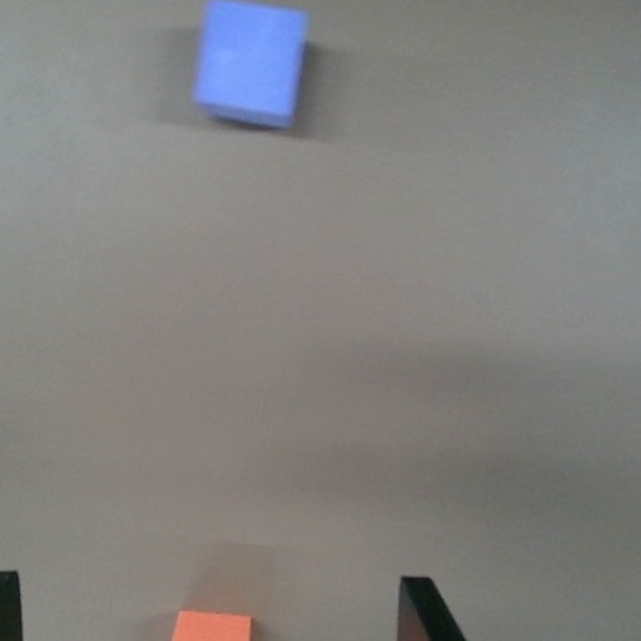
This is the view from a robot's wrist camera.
to reach the blue block at [251, 42] the gripper should move how much each direction in its frame
0.9 centimetres to the right, 21.9 centimetres up, 24.9 centimetres forward
